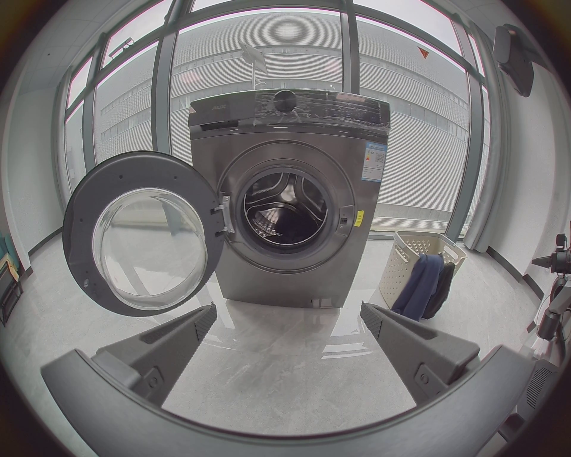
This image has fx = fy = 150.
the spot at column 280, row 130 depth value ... 37cm
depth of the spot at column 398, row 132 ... 96cm
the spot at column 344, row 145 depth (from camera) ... 37cm
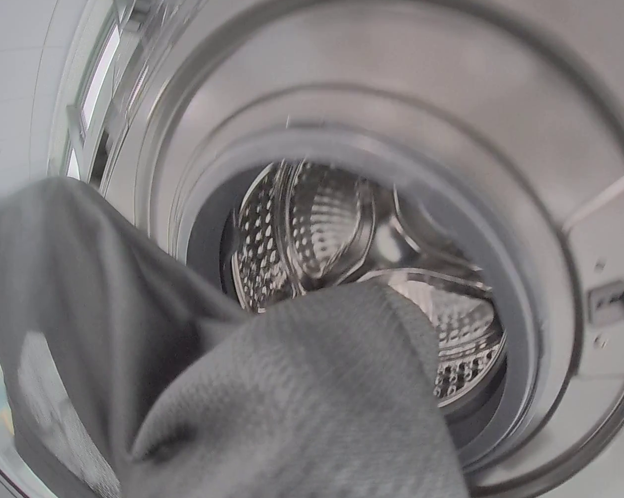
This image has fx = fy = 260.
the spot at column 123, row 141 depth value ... 24cm
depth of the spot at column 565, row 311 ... 9cm
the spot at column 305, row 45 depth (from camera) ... 12cm
